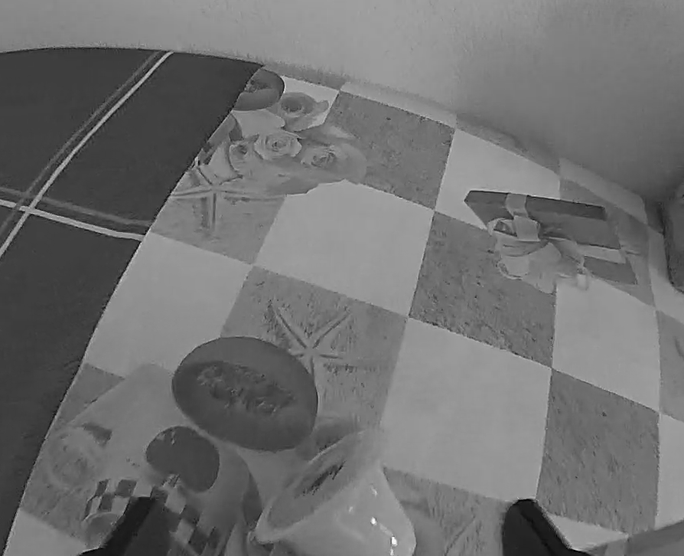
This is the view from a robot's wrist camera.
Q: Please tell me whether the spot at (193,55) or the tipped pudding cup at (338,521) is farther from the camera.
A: the spot at (193,55)
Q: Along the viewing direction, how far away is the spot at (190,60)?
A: approximately 10.6 in
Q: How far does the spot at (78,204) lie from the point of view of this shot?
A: approximately 7.9 in
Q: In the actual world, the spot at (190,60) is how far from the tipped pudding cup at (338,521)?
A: approximately 11.0 in
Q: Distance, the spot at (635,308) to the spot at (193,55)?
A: approximately 11.8 in
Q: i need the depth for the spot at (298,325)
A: approximately 7.0 in
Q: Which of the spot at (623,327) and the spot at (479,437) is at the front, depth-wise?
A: the spot at (479,437)
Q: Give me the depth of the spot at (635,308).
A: approximately 8.3 in
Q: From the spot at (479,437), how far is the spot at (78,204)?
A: approximately 8.1 in
